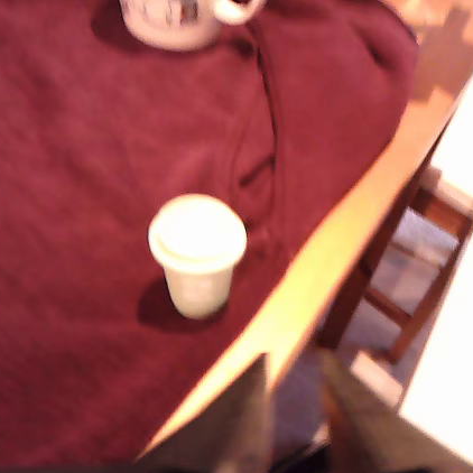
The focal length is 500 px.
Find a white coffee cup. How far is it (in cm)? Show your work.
Pixel: (178, 16)
Endpoints: (123, 16), (252, 16)
Apparent size = 252 - 123 = 129 px
Real size ≈ 8.8 cm
Depth = focal length · real size / apparent size = 500 · 8.8 / 129 = 34.1 cm
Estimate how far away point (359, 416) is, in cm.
9.2
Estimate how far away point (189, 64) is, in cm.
33.4
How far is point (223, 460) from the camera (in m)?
0.078
